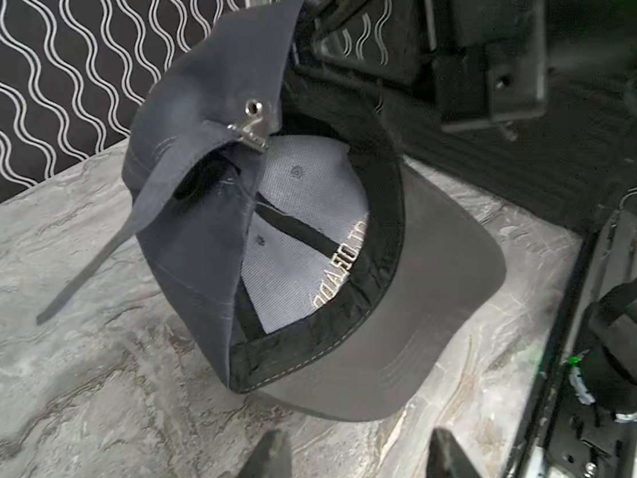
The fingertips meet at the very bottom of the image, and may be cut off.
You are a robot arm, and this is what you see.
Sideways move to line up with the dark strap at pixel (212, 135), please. 2.4 inches to the left
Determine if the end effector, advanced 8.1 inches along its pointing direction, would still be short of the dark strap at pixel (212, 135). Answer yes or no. no
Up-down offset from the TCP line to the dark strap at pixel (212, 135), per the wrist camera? 2.0 inches up
